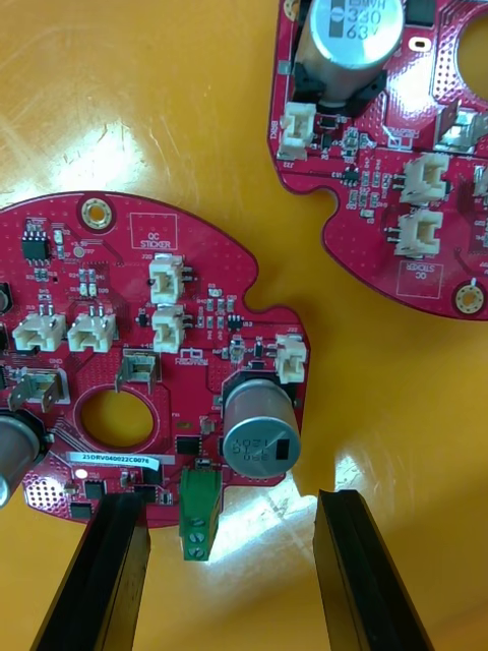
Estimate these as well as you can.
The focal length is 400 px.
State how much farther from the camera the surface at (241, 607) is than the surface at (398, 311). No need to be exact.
The surface at (241, 607) is more remote from the camera than the surface at (398, 311) by 2 cm.
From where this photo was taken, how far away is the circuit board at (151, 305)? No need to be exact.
The range from the camera to the circuit board at (151, 305) is 9 cm.
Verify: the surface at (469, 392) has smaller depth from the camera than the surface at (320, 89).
no
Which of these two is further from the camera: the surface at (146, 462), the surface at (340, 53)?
Between the surface at (146, 462) and the surface at (340, 53), the object deeper in the scene is the surface at (146, 462).
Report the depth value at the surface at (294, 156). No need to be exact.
As far as I can tell, the surface at (294, 156) is 8 cm from the camera.
